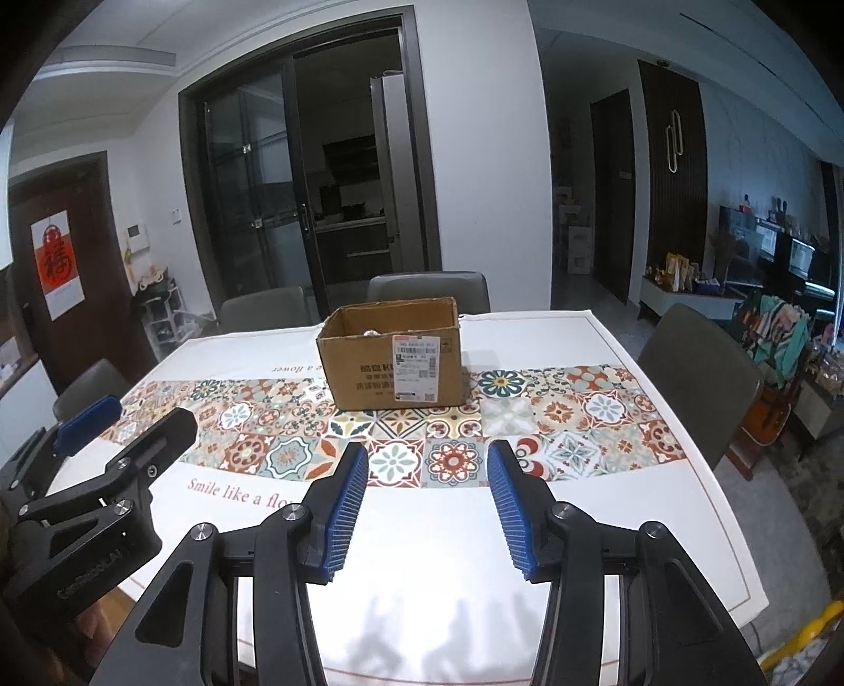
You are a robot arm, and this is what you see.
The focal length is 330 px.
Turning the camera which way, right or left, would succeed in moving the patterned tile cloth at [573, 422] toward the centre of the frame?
Right
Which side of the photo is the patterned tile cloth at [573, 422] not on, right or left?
Left
